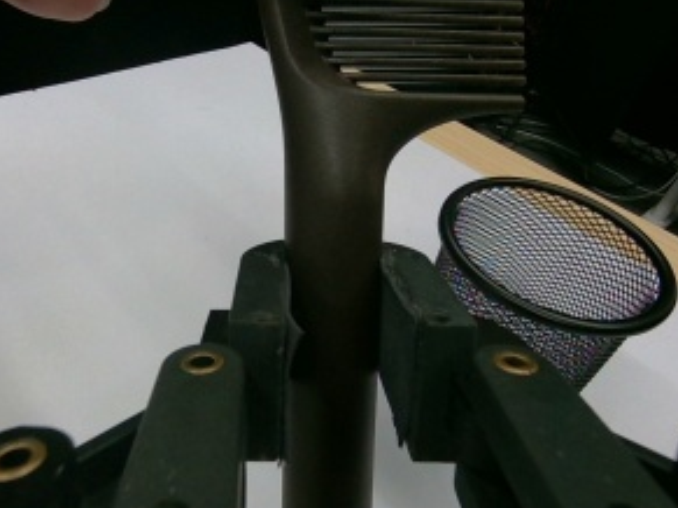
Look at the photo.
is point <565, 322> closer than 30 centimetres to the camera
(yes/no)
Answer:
yes
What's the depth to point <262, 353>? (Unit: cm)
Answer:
7 centimetres
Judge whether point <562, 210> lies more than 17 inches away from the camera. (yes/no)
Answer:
no
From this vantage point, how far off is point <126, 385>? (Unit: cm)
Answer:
24 centimetres
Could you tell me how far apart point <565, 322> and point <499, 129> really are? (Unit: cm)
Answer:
187 centimetres
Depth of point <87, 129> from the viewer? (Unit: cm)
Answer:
39 centimetres
